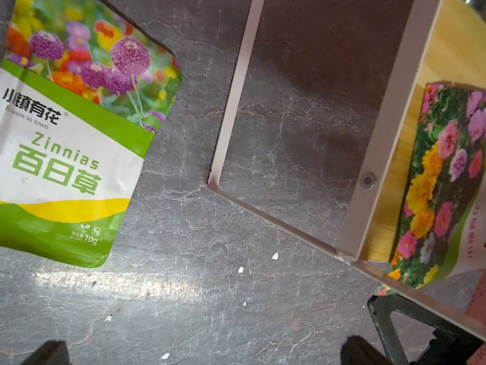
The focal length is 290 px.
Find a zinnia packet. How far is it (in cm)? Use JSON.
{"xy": [84, 85], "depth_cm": 20.3}
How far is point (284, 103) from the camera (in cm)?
29.3
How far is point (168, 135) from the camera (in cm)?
24.8
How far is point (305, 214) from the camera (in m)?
0.342
